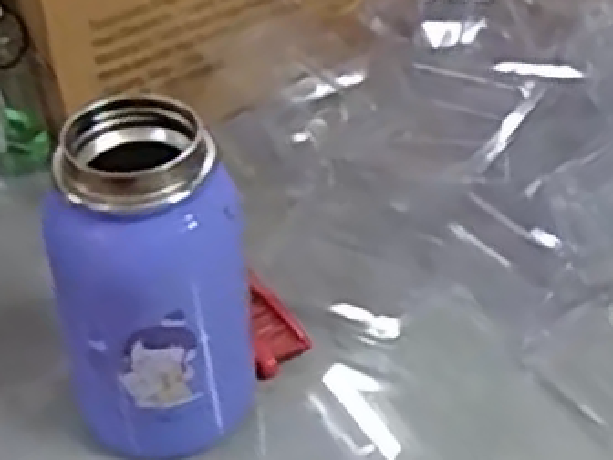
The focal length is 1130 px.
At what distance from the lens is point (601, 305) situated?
1.730 ft

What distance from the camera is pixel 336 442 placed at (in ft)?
1.611

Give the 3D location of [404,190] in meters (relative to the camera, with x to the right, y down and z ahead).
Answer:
(0.051, -0.020, 0.584)

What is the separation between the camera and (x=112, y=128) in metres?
0.437

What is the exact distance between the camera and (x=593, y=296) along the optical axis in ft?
1.741

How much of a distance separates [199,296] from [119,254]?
35 mm

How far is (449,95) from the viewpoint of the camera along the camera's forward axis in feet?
1.954

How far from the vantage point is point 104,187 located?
1.339 ft

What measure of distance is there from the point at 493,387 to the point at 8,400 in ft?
0.721

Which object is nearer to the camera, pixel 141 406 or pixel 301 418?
pixel 141 406

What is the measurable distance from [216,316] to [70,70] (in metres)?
0.218

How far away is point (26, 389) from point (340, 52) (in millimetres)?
270

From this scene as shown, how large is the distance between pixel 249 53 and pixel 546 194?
207 millimetres

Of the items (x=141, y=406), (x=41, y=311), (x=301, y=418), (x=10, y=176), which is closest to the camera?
(x=141, y=406)

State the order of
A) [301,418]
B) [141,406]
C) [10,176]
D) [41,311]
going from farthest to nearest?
[10,176]
[41,311]
[301,418]
[141,406]

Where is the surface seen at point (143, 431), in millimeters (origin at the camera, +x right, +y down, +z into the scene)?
(-66, 82, 466)

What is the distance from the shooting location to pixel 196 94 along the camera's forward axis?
0.651 metres

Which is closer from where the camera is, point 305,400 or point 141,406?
point 141,406

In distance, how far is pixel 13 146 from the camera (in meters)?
0.640

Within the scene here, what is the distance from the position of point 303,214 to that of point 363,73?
9.4cm

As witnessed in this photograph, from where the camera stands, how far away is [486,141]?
57.4cm

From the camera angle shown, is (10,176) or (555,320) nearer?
(555,320)

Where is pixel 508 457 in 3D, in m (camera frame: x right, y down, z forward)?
(0.086, 0.096, 0.478)
